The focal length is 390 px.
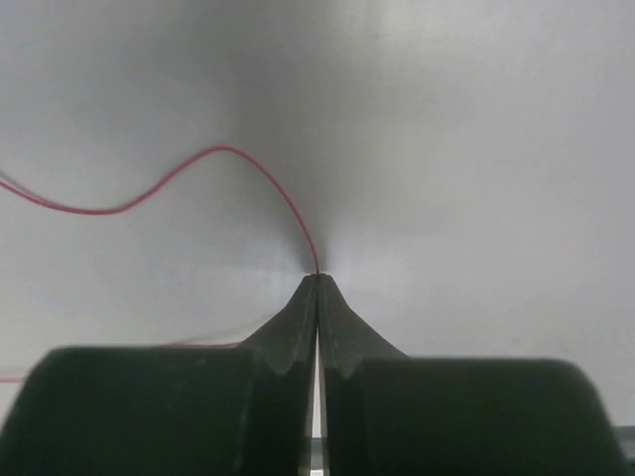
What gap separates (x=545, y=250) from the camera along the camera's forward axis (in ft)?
0.52

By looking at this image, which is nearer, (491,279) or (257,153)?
(257,153)

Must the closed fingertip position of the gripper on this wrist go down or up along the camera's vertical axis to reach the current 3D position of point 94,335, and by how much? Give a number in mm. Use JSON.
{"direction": "down", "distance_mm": 23}

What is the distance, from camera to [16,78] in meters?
0.11

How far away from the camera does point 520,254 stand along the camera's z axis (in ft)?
0.52

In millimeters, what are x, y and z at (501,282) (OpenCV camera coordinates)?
(79, 17, 167)

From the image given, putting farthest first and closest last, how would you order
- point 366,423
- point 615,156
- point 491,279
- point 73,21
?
point 491,279 → point 615,156 → point 73,21 → point 366,423

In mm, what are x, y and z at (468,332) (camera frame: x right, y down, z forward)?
(72, 43, 185)

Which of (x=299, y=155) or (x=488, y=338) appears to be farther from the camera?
(x=488, y=338)

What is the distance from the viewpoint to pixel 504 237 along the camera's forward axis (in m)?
0.15

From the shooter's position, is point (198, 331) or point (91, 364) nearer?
point (91, 364)

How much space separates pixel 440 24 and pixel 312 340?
9.3 centimetres

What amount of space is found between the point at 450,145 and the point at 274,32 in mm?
66

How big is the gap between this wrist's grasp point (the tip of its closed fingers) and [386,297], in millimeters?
36

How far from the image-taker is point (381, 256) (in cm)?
15.4

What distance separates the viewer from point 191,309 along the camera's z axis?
16.3cm

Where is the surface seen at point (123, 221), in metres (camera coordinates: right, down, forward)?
(-0.069, -0.008, 0.136)

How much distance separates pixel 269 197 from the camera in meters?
0.14

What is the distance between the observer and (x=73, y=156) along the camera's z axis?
121mm

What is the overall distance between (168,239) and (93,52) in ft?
0.21

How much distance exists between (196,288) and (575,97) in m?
0.15

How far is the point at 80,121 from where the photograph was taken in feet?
0.38

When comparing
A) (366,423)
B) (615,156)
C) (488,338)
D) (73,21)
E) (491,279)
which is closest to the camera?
(366,423)

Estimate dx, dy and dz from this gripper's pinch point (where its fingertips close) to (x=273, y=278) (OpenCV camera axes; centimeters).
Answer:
(-1.7, -0.3, 0.7)

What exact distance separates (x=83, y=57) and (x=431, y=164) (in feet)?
0.36

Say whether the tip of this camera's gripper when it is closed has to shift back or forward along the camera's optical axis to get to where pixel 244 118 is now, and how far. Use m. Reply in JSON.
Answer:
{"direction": "back", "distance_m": 0.031}

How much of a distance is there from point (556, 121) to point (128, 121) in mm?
136
